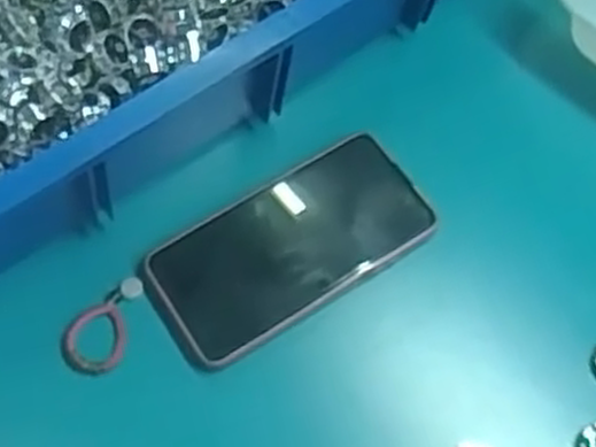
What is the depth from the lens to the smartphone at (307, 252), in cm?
54.6
